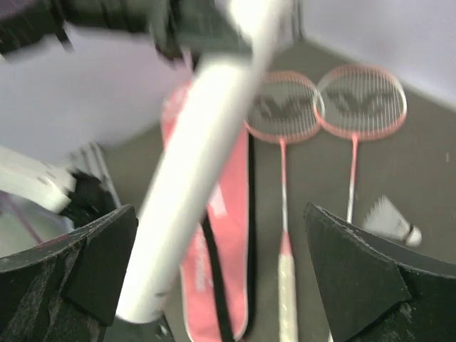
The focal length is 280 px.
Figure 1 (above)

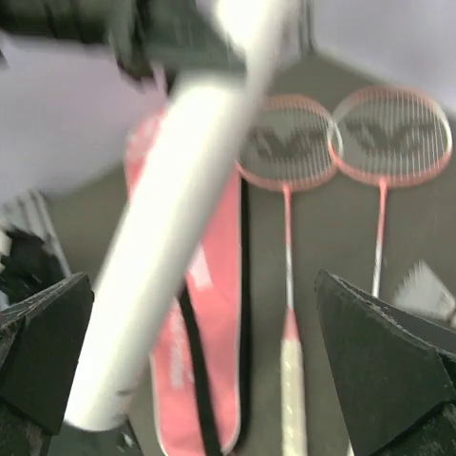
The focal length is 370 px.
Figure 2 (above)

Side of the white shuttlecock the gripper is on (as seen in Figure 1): left
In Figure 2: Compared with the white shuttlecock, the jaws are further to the left in the image.
